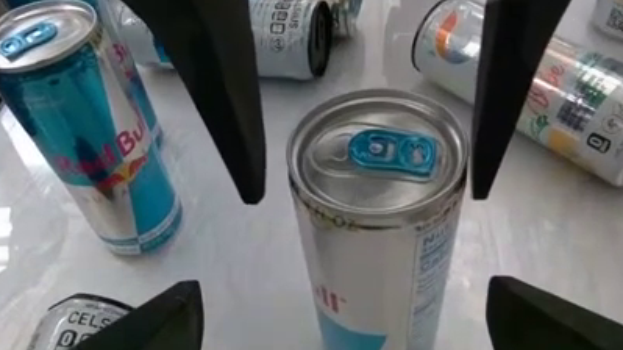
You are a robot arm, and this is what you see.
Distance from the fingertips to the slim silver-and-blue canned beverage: 1.4 inches.
